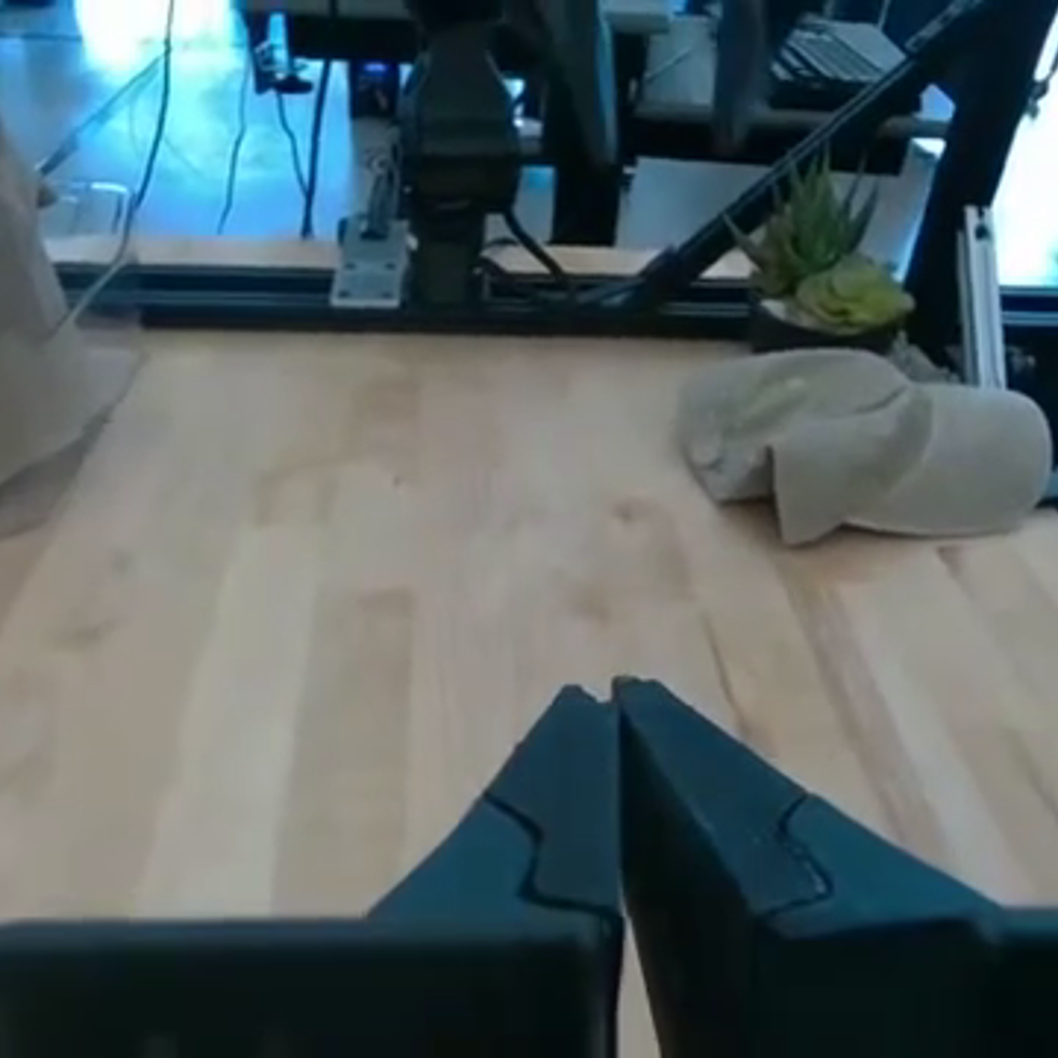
Length of the hat at (889, 454) (longest side)? Answer: About 211 millimeters.
If you stretched a string from the small potted plant at (836, 304) straight to the hat at (889, 454), how long would it be? Answer: About 149 millimeters.
What is the depth value of the hat at (889, 454)? Answer: About 513 millimeters.
